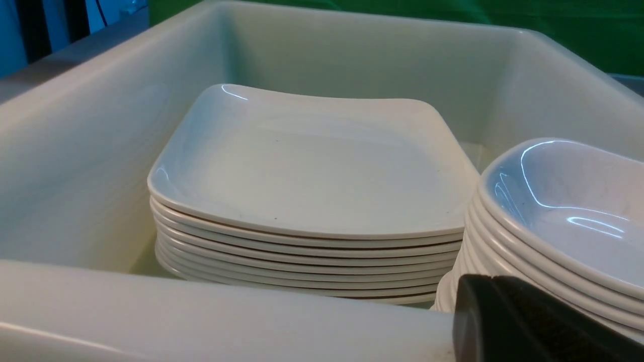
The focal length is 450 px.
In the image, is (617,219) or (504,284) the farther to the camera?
(617,219)

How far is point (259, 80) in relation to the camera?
55.7 centimetres

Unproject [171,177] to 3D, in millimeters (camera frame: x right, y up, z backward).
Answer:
(-113, 7, -338)

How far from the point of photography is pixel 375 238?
27.7cm

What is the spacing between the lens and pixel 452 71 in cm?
53.2

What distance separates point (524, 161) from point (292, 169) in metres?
0.185

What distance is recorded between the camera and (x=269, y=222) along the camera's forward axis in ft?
0.924

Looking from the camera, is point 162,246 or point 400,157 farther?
point 400,157

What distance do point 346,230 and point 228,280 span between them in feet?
0.280

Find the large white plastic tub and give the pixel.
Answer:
(226, 321)

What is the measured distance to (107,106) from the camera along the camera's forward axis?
0.310 meters

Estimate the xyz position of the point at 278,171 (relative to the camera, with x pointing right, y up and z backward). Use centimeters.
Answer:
(-3.7, 1.2, -37.3)

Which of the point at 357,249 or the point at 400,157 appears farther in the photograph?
the point at 400,157

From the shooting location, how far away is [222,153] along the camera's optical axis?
1.281 ft

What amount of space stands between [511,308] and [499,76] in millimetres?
487

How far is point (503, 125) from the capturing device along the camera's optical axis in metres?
0.511

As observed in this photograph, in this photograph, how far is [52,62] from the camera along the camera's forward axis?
72.1 cm

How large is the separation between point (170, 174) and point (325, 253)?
5.52 inches
